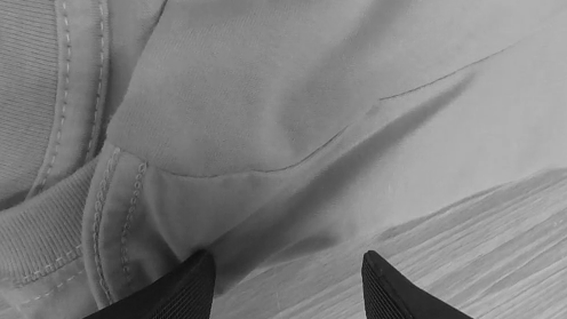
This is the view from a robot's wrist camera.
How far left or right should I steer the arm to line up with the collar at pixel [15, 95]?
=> 0.063 meters to the left.
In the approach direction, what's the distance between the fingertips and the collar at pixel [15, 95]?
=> 0.006 meters.
